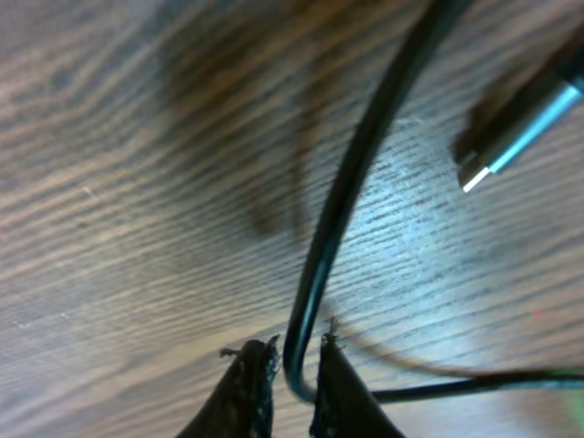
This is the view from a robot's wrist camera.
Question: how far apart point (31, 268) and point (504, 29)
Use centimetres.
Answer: Around 14.2 cm.

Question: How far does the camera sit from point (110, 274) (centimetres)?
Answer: About 12.4 cm from the camera.

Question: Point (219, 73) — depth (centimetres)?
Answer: Somewhere near 8.2 cm.

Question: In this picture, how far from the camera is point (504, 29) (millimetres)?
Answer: Around 73 mm.

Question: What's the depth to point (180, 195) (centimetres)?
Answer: The depth is 10.3 cm.

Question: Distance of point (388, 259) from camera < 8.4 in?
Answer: Yes

